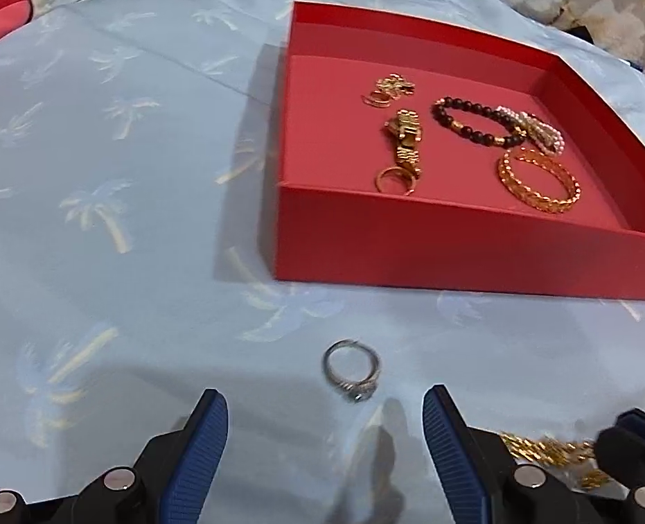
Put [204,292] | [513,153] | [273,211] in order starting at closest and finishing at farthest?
[204,292], [273,211], [513,153]

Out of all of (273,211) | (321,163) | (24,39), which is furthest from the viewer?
(24,39)

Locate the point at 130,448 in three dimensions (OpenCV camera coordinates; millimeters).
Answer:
(-62, 60, 118)

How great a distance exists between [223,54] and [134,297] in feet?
0.758

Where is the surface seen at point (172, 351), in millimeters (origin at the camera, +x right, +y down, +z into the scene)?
(-54, 32, 145)

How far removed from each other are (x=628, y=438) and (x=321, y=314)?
0.123 meters

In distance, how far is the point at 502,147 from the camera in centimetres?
27.2

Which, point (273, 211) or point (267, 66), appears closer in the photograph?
point (273, 211)

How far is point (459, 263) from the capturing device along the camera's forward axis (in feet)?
0.543

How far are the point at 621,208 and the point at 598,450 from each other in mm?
203

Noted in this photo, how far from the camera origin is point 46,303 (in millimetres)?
148

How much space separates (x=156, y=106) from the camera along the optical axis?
251 millimetres

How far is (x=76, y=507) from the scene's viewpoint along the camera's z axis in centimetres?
6.1

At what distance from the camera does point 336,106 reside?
27.2cm

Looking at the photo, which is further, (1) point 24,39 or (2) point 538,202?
(1) point 24,39

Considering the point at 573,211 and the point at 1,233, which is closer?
the point at 1,233

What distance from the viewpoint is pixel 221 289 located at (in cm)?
16.6

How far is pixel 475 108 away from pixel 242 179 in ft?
0.634

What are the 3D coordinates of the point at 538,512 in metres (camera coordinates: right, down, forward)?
(0.040, 0.045, 0.061)

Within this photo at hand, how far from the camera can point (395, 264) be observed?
6.50 inches

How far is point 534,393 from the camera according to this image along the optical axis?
151 millimetres

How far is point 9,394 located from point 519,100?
409 millimetres

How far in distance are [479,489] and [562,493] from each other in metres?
0.017
